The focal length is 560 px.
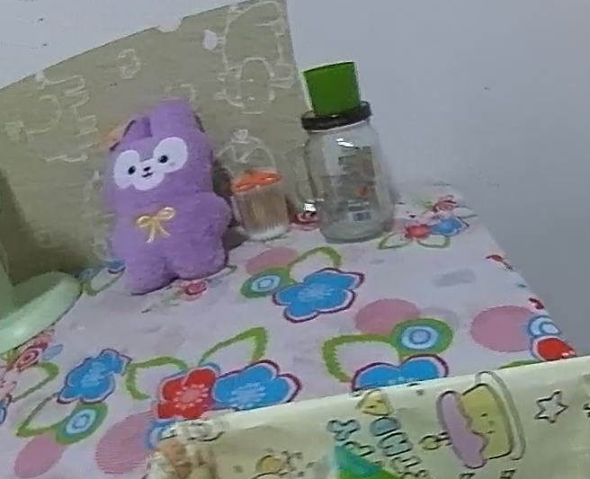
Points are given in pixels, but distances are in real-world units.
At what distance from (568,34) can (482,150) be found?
0.663ft

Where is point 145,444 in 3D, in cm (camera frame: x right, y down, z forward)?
(-11.2, 14.2, 37.1)

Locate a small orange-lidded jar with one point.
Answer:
(263, 206)

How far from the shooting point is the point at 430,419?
0.680ft

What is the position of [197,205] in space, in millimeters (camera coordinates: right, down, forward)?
(-107, -40, 608)

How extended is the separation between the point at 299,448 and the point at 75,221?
61.7cm

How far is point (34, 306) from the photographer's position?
63.2 centimetres

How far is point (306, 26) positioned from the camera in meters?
0.646

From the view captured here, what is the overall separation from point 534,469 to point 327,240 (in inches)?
16.47

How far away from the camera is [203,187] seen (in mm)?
622

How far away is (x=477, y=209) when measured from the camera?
2.386ft

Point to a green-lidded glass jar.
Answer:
(346,183)

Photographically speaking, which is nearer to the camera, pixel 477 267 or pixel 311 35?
pixel 477 267

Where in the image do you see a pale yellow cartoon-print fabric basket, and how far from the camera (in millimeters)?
[472, 412], 204 millimeters

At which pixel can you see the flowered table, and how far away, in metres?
[292, 300], 0.507 metres

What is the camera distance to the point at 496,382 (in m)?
0.201

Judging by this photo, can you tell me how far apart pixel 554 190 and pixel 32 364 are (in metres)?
0.691

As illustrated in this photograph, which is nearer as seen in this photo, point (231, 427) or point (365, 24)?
point (231, 427)

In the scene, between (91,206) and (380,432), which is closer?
(380,432)

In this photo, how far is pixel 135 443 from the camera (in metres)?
0.375

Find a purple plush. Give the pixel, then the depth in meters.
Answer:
(162,201), 0.600 meters

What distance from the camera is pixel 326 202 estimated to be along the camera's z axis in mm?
581
